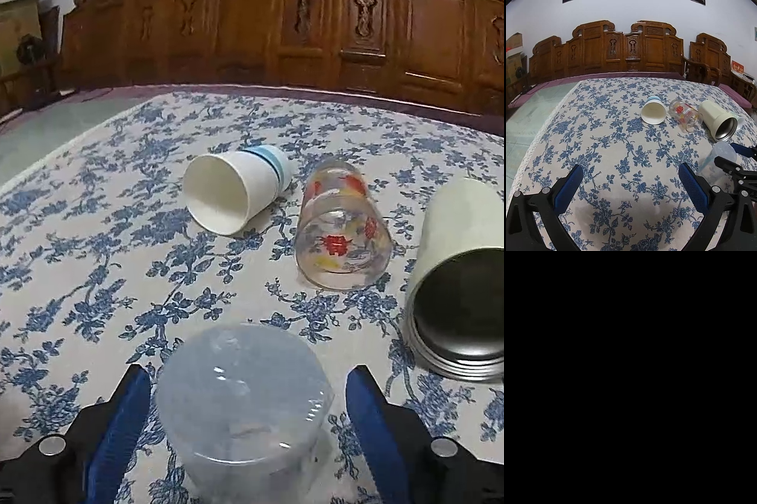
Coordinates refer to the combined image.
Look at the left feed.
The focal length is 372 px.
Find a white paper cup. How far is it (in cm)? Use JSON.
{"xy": [232, 190], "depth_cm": 29.3}
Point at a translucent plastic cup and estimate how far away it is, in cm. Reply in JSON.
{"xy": [243, 409], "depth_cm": 10.8}
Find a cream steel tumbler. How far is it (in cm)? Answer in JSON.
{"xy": [480, 284], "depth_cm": 19.6}
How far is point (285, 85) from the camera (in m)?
1.222
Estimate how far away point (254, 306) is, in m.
0.251
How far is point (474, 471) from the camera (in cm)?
6.4
